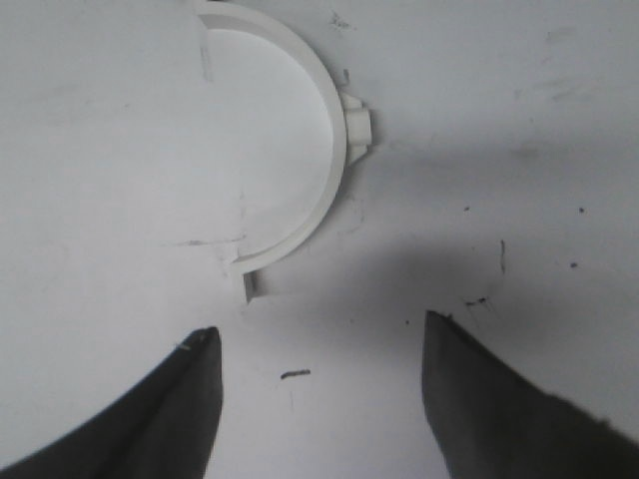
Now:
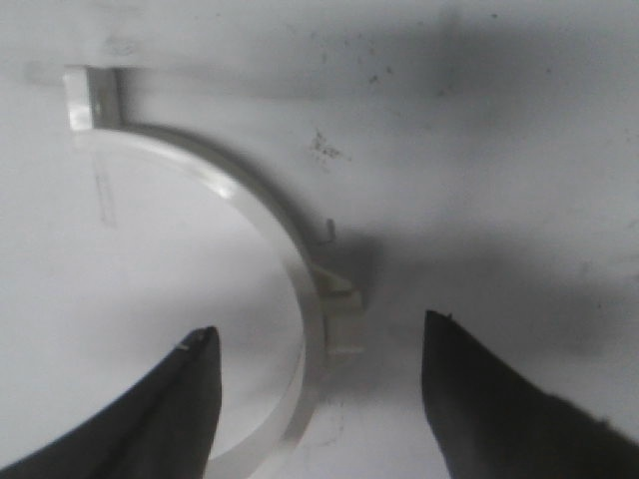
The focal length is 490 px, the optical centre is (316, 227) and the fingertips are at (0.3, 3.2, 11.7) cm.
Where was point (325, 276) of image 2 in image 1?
[346, 99]
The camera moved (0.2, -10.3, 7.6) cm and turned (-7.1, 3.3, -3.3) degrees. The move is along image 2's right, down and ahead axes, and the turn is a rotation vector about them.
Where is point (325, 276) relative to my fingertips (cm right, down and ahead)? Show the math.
Same point in image 1: (346, 99)
Lens distortion: small
With the camera's turn undone = (346, 99) rotated by (7.1, -3.3, 3.3) degrees = (328, 33)
Disparity in y = 33 - 276 = -243 px
Pixels from centre = 33 - 227 = -194 px
Depth = (focal length × move down - pixels from centre × move ahead) / disparity = (490 × (-10.3) - (-194) × 7.6) / (-243) = (-5047 - (-1474.4)) / (-243) = -3572.6 / (-243) = 14.7 cm
Right of the camera = (x - centre x) × depth / focal length = (325 - 316) × 14.7 / 490 = 0.3 cm
Down from the camera = (y - centre y) × depth / focal length = (276 - 227) × 14.7 / 490 = 1.5 cm
Offset = (right, down, depth) - fingertips = (0.3, 1.5, 14.7) - (0.3, 3.2, 11.7) = (0.0, -1.7, 3.0) cm
Would closing now pinch that exact spot? no
